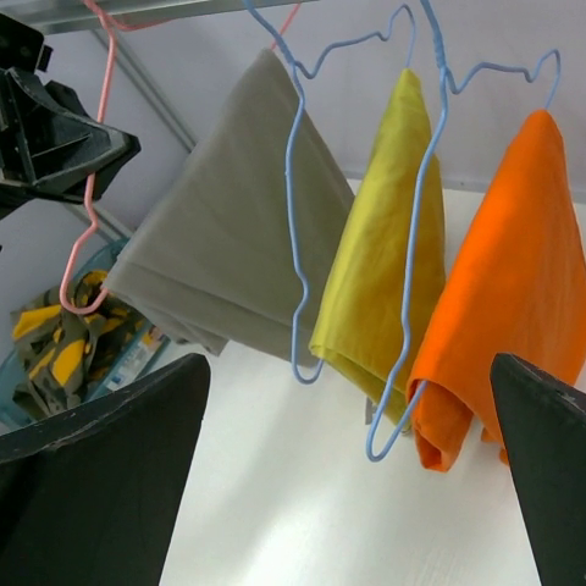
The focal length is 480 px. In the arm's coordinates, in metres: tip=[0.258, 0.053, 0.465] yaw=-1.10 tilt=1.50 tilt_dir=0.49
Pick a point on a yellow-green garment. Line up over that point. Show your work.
Yellow-green garment: at (357, 336)
Spot straight below the gripper: (488, 556)
Gap right in the picture: about -0.063 m
Gap up in the picture: about 0.138 m
Picture right, in the arm's axes = (cos(yaw), sin(yaw)) = (cos(-1.10), sin(-1.10)) = (0.454, -0.891)
Picture up, in the arm's axes = (-sin(yaw), cos(yaw)) = (0.891, 0.454)
Move = gap right * picture right + gap up * picture up = -0.063 * (0.454, -0.891) + 0.138 * (0.891, 0.454) = (0.094, 0.119) m
Target = tip + move = (0.258, 0.053) + (0.094, 0.119) = (0.352, 0.172) m
Distance to move = sqrt(0.094^2 + 0.119^2) = 0.152 m
Lined up to begin with (within 0.02 m)? 0.152 >= 0.02, so no
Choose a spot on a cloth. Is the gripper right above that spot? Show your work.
Cloth: at (517, 296)
Spot straight below the gripper: (488, 556)
Gap right in the picture: about 0.069 m
Gap up in the picture: about 0.148 m
Picture right, in the arm's axes = (cos(yaw), sin(yaw)) = (cos(-1.10), sin(-1.10)) = (0.454, -0.891)
Picture up, in the arm's axes = (-sin(yaw), cos(yaw)) = (0.891, 0.454)
Move = gap right * picture right + gap up * picture up = 0.069 * (0.454, -0.891) + 0.148 * (0.891, 0.454) = (0.163, 0.006) m
Target = tip + move = (0.258, 0.053) + (0.163, 0.006) = (0.421, 0.059) m
Distance to move = sqrt(0.163^2 + 0.006^2) = 0.163 m
Lined up (within 0.02 m)? 0.163 >= 0.02, so no
